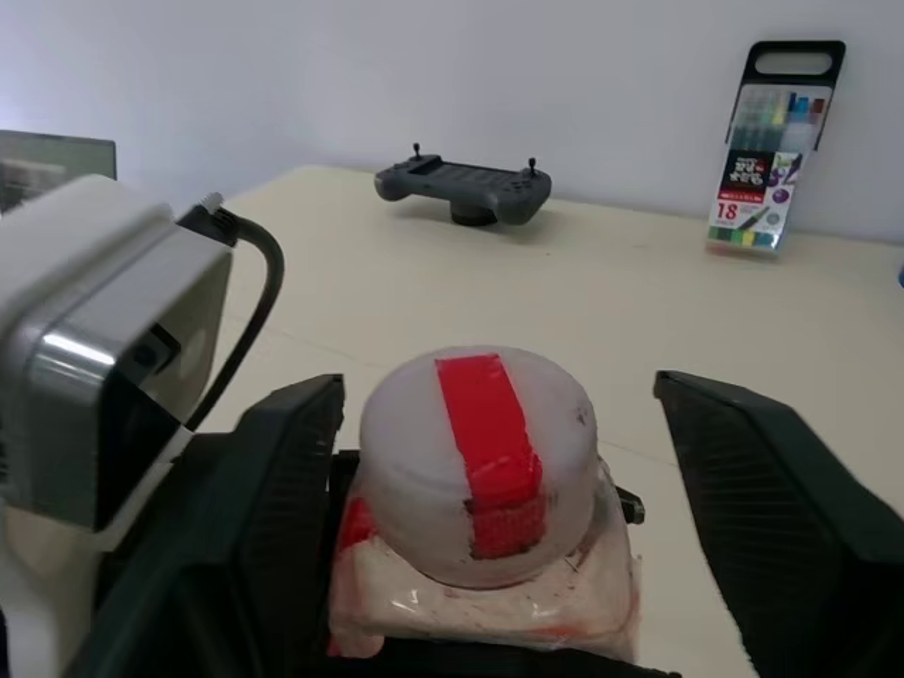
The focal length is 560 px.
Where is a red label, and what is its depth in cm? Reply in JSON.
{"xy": [503, 466], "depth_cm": 7.7}
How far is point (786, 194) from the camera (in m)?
0.52
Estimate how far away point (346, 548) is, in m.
0.09
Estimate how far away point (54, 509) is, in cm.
9.0
